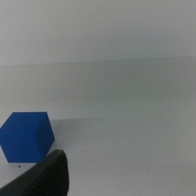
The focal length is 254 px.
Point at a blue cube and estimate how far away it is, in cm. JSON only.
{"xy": [25, 137], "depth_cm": 31.7}
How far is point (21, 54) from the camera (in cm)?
62.4
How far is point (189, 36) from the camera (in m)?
0.60
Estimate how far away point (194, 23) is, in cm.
58.5
